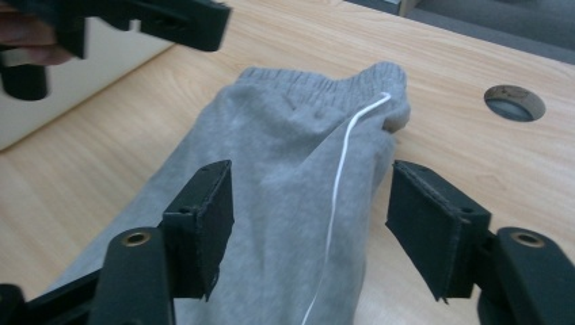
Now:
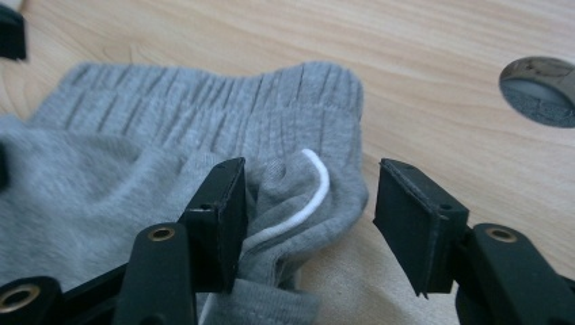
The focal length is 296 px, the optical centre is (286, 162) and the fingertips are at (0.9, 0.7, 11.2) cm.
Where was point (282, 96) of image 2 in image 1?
[365, 80]
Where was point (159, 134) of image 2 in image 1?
[304, 100]
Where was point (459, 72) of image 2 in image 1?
[460, 90]
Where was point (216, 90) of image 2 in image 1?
[331, 83]
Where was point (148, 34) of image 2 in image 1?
[263, 58]
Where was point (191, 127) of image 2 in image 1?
[318, 99]
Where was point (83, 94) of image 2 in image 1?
[256, 80]
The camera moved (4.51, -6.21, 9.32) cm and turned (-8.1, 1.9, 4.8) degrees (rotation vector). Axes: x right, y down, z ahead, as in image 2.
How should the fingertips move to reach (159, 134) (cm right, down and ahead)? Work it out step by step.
In image 1: (304, 100)
Lens distortion: small
Corrected for the turn = (304, 100) rotated by (8.1, -1.9, -4.8) degrees = (287, 54)
Parallax in x = 287 - 159 = 128 px
Pixels from centre = 287 - 286 = 1 px
Depth = (focal length * move right - pixels from centre * move ahead) / parallax = (296 * 4.51 - 1 * 9.32) / 128 = (1334.96 - 9.32) / 128 = 1325.64 / 128 = 10.4 cm
Right of the camera = (x - centre x) * depth / focal length = (159 - 286) * 10.4 / 296 = -4.5 cm
Down from the camera = (y - centre y) * depth / focal length = (134 - 162) * 10.4 / 296 = -1.0 cm
From the fingertips = (right, down, depth) - fingertips = (-4.5, -1.0, 10.4) - (0.9, 0.7, 11.2) = (-5.4, -1.7, -0.8) cm
Is that point where the fingertips would close? no
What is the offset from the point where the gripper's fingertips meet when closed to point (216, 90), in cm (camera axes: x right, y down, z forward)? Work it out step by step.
In image 1: (331, 83)
Lens distortion: small
Corrected for the turn = (331, 83) rotated by (8.1, -1.9, -4.8) degrees = (314, 33)
Parallax in x = 314 - 216 = 98 px
Pixels from centre = 314 - 286 = 28 px
Depth = (focal length * move right - pixels from centre * move ahead) / parallax = (296 * 4.51 - 28 * 9.32) / 98 = (1334.96 - 260.96) / 98 = 1074 / 98 = 11.0 cm
Right of the camera = (x - centre x) * depth / focal length = (216 - 286) * 11.0 / 296 = -2.6 cm
Down from the camera = (y - centre y) * depth / focal length = (90 - 162) * 11.0 / 296 = -2.7 cm
From the fingertips = (right, down, depth) - fingertips = (-2.6, -2.7, 11.0) - (0.9, 0.7, 11.2) = (-3.5, -3.4, -0.2) cm
Is that point where the fingertips would close? no
